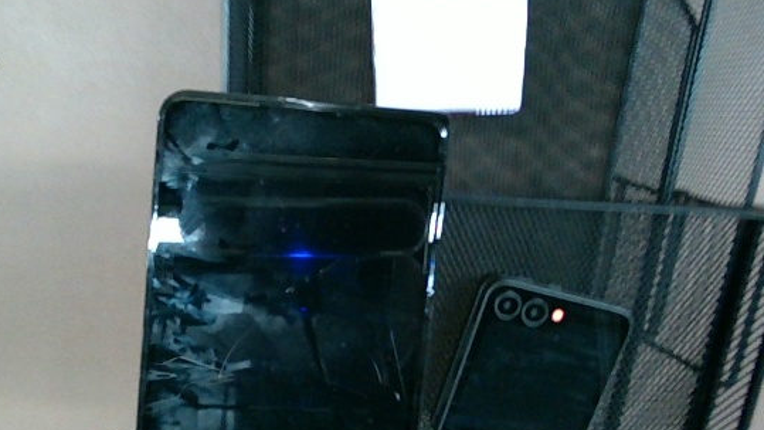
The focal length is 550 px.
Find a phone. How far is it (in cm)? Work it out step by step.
Location: (539, 349)
Edges: (460, 347), (601, 396)
Apparent span = √((601 − 460)² + (396 − 347)²) = 149 px
Real span ≈ 7.2 cm
Depth = focal length × real span / apparent span = 550 × 7.2 / 149 = 26.6 cm
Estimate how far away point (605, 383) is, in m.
0.257
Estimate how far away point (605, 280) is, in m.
0.378
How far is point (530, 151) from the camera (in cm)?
36.6
